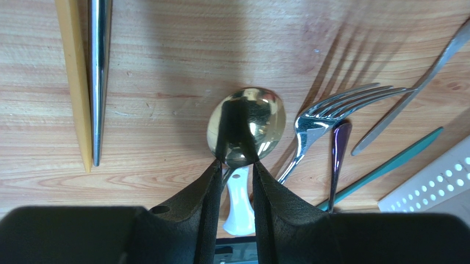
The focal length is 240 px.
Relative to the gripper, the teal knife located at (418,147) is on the right.
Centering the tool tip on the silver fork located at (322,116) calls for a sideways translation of 0.05 m to the right.
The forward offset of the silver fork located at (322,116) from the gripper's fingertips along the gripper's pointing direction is 0.01 m.
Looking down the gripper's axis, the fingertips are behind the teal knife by 0.02 m.
